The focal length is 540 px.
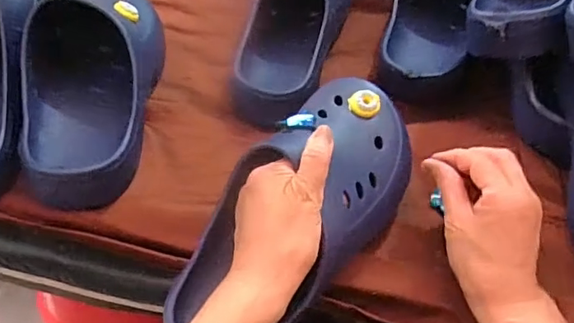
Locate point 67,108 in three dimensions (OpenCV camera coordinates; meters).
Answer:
(-0.196, -0.047, 0.483)

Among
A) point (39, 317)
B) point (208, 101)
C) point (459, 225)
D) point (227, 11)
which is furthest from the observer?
point (39, 317)

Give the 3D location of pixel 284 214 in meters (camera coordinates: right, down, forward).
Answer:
(-0.002, 0.033, 0.340)

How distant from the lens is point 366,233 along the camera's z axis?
0.41m

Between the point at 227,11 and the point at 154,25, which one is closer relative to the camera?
the point at 154,25

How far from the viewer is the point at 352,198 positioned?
0.39m

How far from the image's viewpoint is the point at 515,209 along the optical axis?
0.37 m

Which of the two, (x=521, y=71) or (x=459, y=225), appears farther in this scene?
(x=521, y=71)

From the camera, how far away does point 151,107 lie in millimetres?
521

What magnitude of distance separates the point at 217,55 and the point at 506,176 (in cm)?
34.6

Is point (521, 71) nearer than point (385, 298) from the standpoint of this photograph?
No

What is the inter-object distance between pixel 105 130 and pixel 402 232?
269 millimetres

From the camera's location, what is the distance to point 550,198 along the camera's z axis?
1.525ft

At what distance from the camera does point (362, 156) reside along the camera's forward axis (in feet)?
1.37

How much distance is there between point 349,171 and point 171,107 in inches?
8.17

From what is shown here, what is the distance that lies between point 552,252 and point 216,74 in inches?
14.11

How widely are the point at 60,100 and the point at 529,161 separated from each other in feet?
1.40

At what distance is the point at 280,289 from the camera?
0.32 meters

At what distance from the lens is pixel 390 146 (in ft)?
1.43

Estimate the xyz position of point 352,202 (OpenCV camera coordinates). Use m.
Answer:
(0.047, 0.029, 0.392)

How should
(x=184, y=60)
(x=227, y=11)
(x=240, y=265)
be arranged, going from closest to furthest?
(x=240, y=265), (x=184, y=60), (x=227, y=11)

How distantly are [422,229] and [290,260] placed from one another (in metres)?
0.15

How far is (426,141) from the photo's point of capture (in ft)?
1.72
